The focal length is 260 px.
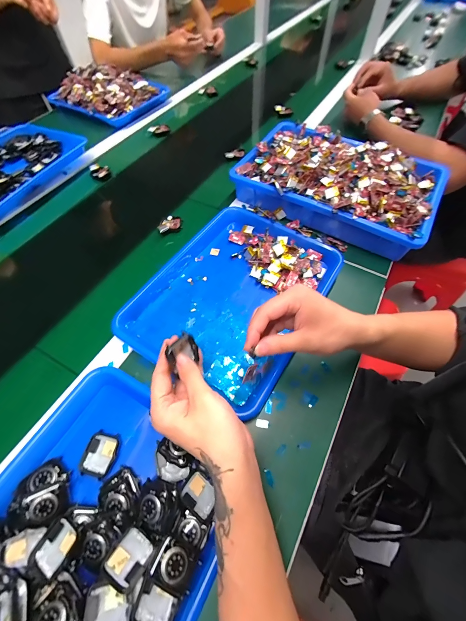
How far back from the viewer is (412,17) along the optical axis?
3.590ft

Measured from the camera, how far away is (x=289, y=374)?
366mm

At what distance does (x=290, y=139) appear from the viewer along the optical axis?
557 mm

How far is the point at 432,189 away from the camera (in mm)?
477

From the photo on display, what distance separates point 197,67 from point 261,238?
97.8 cm

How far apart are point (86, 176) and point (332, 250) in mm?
579

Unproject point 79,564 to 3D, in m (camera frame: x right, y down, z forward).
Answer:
(-0.152, 0.251, 0.253)

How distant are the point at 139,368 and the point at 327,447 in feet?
0.90

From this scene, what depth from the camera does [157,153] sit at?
2.418ft

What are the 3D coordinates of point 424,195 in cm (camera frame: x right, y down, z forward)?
(34.5, -20.7, 46.3)

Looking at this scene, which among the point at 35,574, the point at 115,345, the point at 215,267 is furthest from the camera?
the point at 215,267

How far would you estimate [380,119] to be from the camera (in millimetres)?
607

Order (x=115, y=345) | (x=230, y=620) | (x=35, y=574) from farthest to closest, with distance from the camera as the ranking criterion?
(x=115, y=345), (x=35, y=574), (x=230, y=620)

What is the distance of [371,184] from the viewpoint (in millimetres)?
435

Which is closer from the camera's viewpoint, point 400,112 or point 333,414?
point 333,414

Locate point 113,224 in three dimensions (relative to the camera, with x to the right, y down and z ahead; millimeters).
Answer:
(-638, -458, 1371)

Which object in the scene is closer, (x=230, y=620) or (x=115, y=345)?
(x=230, y=620)

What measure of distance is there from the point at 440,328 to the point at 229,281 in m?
0.30

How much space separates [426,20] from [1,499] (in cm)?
195.3

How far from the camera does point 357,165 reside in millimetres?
476

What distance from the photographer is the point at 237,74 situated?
990 millimetres

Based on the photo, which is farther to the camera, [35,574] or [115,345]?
[115,345]

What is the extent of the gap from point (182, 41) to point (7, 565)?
1.24m
